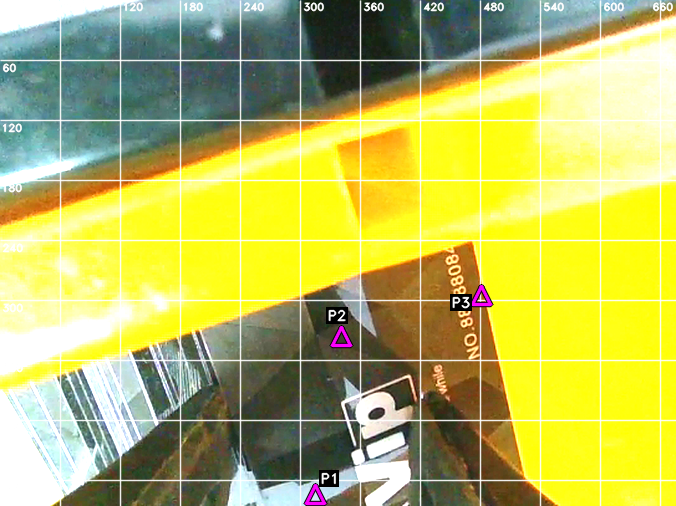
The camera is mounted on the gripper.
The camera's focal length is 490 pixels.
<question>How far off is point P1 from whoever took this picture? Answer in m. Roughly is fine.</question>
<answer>0.10</answer>
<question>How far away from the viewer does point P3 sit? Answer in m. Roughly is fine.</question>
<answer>0.09</answer>
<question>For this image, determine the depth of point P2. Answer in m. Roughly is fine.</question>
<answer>0.09</answer>
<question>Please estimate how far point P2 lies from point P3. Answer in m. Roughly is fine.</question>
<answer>0.03</answer>
